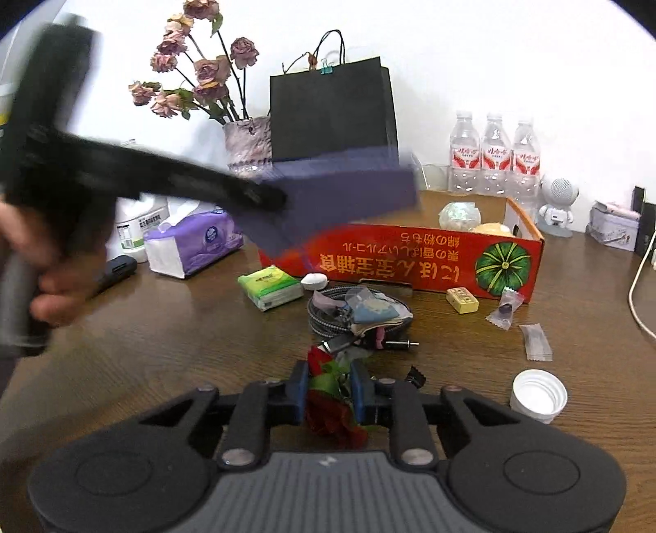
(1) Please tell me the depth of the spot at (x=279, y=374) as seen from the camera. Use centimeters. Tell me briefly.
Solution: The camera is separated from the spot at (x=279, y=374) by 22.1 centimeters.
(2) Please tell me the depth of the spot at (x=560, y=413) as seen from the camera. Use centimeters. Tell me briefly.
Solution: The camera is separated from the spot at (x=560, y=413) by 14.9 centimeters.
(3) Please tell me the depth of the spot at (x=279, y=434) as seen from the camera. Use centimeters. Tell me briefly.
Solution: The camera is separated from the spot at (x=279, y=434) by 17.2 centimeters.
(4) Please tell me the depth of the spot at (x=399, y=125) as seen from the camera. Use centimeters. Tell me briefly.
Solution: The camera is separated from the spot at (x=399, y=125) by 56.3 centimeters.
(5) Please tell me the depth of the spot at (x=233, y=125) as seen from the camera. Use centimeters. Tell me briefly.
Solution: The camera is separated from the spot at (x=233, y=125) by 58.0 centimeters.
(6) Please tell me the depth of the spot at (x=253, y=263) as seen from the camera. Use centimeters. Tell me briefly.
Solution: The camera is separated from the spot at (x=253, y=263) by 42.6 centimeters.
